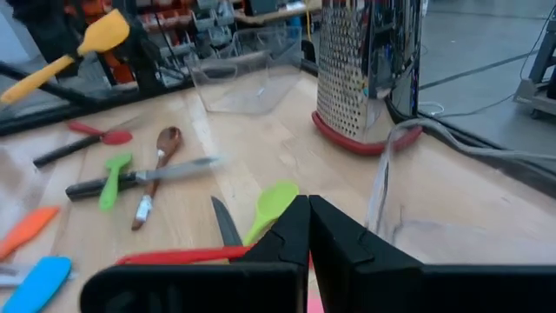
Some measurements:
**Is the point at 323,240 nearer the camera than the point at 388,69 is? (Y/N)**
Y

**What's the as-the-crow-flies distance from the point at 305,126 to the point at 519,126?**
about 218.0 cm

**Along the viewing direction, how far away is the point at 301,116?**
about 50.8 cm

